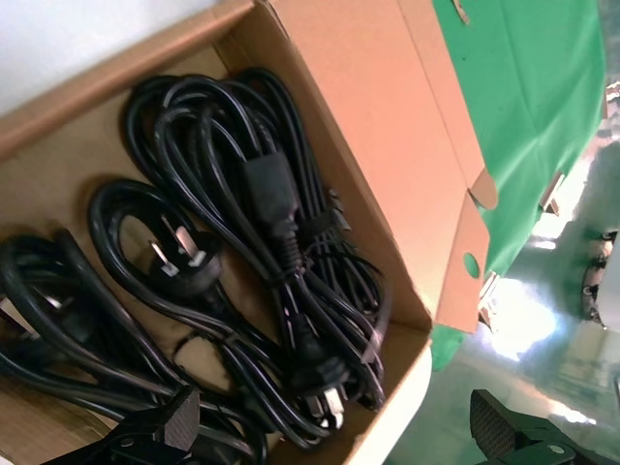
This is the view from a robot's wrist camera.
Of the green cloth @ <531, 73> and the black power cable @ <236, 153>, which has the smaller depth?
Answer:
The black power cable
